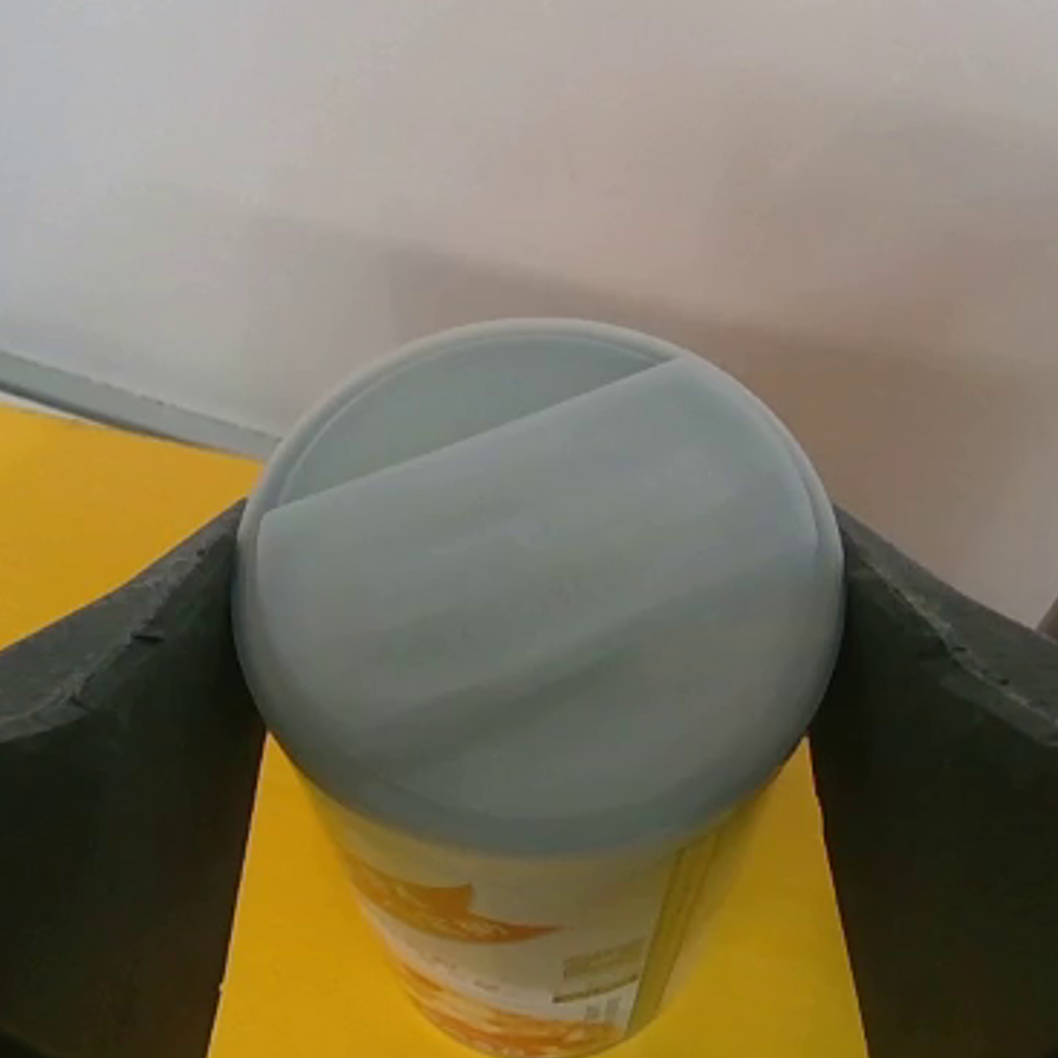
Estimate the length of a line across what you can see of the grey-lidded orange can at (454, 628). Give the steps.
Actual span ≈ 6.2 cm
Opposite edges: (244, 514), (759, 795)
Span in pixels = √((759 − 244)² + (795 − 514)²) = 587 px
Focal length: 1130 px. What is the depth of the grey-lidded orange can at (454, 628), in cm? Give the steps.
Distance from the camera = focal length × actual span ÷ span in pixels = 1130 × 6.2 ÷ 587 = 11.9 cm
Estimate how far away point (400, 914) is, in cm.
13.4
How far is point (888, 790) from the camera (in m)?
0.106
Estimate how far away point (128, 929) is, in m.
0.091
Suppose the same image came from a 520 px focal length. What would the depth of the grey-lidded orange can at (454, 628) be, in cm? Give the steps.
Distance from the camera = focal length × actual span ÷ span in pixels = 520 × 6.2 ÷ 587 = 5.5 cm
